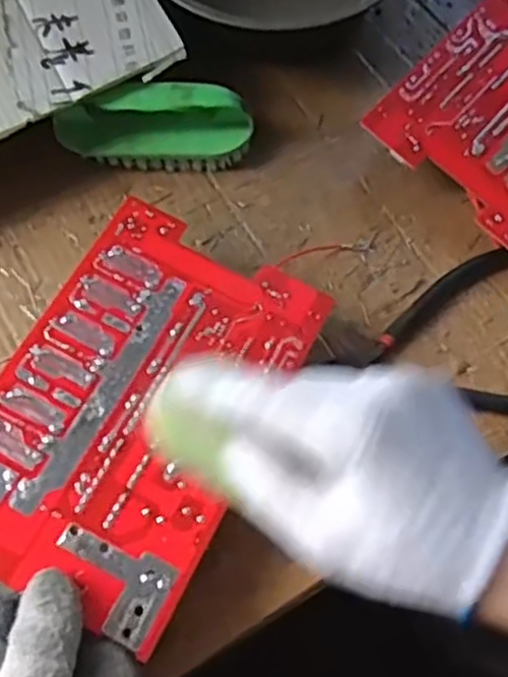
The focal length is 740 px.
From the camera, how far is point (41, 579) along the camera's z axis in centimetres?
32.4

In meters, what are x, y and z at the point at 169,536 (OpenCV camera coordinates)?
(-0.039, 0.091, 0.347)

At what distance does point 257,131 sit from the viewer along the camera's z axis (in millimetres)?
488

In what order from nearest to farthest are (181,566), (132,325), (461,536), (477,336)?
(461,536), (181,566), (132,325), (477,336)

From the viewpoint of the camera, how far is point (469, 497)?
28.5cm

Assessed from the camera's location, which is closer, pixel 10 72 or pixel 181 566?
pixel 181 566

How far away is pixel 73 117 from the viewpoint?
46.6 cm

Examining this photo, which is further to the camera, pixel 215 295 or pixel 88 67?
pixel 88 67

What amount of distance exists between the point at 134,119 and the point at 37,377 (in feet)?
0.610

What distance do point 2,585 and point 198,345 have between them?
0.141 meters

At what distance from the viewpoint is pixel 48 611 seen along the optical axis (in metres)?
0.313

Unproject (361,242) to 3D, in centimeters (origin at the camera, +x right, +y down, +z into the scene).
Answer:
(6.7, -6.0, 45.9)

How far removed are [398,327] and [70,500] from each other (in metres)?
0.205

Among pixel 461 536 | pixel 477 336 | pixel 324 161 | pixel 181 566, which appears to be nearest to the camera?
pixel 461 536

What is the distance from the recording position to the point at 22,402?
0.364 metres

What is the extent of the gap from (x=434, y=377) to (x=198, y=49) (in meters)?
0.316

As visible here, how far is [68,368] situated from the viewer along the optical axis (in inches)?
14.67

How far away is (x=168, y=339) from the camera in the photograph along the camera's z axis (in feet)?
1.259

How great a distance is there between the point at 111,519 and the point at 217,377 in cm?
9.4

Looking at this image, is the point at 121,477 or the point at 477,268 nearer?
the point at 121,477

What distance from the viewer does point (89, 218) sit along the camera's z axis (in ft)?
1.526

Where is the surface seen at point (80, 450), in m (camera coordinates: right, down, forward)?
(-0.082, 0.053, 0.359)

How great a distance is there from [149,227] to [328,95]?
18.0 cm
